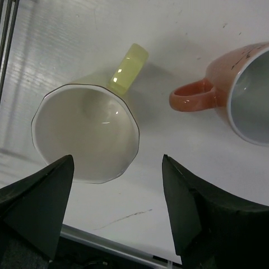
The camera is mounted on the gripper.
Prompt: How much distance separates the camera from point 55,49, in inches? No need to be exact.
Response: Somewhere near 10 inches.

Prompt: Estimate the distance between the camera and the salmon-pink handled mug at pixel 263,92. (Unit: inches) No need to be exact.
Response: Roughly 9 inches from the viewpoint.

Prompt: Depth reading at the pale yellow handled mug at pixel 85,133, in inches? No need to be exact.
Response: Around 10 inches.

